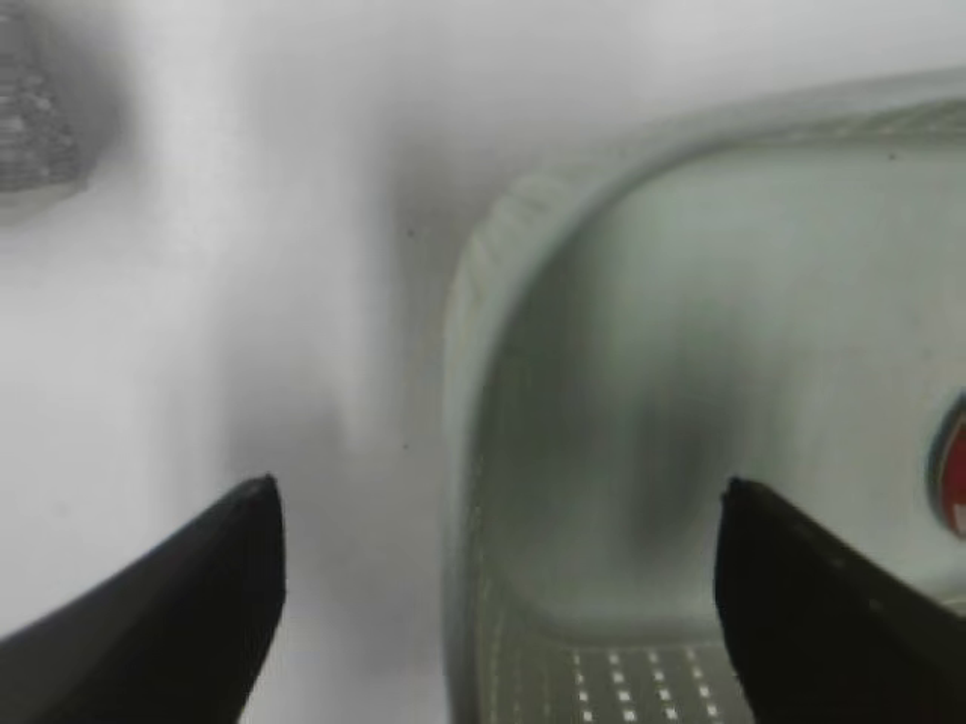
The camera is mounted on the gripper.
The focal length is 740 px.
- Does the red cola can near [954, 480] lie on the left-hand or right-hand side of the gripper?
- right
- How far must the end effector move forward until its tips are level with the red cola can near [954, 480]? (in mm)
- 66mm
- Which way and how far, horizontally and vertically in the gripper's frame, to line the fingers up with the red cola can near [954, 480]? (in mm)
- right: 118mm / down: 30mm
